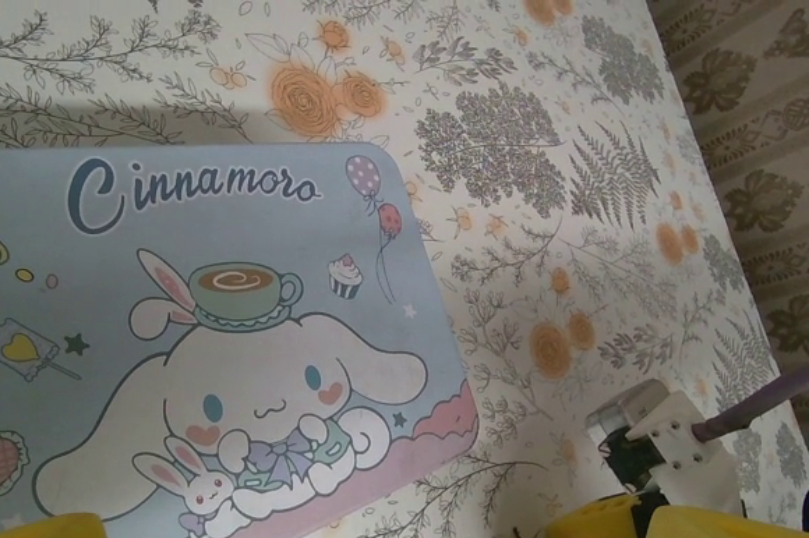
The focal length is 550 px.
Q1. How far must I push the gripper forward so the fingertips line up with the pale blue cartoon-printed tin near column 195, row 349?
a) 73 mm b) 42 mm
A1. a)

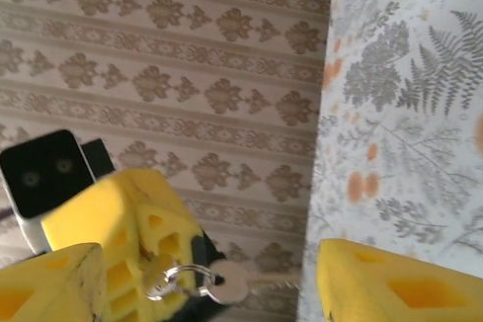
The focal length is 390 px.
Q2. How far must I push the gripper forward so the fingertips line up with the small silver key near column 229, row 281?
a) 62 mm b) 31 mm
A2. a)

